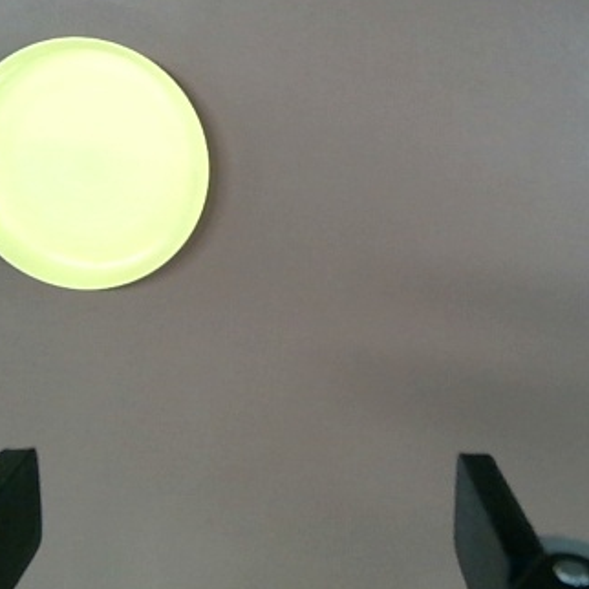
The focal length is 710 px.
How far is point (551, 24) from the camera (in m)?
0.510
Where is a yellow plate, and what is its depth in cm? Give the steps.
Location: (81, 138)
Edges: (81, 39), (81, 288)
Size in pixels = 288 − 39 = 249 px
Physical size ≈ 18.2 cm
Depth = focal length × physical size ÷ size in pixels = 710 × 18.2 ÷ 249 = 51.9 cm
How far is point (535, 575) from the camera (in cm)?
10.7
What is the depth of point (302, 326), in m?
0.544
